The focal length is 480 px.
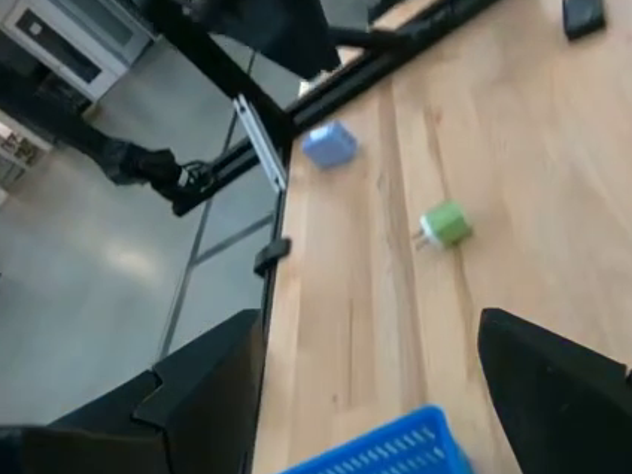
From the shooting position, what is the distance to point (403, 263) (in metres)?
0.457

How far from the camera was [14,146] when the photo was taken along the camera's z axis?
5058 millimetres

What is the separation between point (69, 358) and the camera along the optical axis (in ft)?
9.768

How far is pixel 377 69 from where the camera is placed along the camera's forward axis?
0.678m

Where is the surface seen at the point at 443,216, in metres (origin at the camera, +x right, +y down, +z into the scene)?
(0.110, -0.017, 0.414)

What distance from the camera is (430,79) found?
0.605 m

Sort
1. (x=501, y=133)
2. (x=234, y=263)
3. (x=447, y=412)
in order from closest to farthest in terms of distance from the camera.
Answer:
(x=447, y=412) < (x=501, y=133) < (x=234, y=263)

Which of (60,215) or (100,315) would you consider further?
(60,215)

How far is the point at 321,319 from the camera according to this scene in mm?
488

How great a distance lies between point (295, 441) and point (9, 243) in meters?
5.201

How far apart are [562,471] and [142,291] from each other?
3041 millimetres

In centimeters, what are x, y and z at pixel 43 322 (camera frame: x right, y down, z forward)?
(-206.3, 65.0, 365.0)

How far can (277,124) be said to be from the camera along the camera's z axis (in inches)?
29.58

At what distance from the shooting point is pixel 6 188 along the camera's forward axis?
5.006 metres

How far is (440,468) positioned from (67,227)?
4710 millimetres

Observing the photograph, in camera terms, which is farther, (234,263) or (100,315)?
(100,315)

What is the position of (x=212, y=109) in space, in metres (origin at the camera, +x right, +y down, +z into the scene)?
(-0.770, -0.947, 3.616)

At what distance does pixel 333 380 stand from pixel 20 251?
199.50 inches

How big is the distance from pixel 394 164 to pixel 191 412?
51.5 cm

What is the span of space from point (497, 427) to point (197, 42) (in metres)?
0.590

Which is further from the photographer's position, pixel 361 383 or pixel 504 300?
pixel 361 383

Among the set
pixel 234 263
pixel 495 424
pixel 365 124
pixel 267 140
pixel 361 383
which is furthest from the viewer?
pixel 234 263

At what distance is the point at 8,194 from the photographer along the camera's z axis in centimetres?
504.4
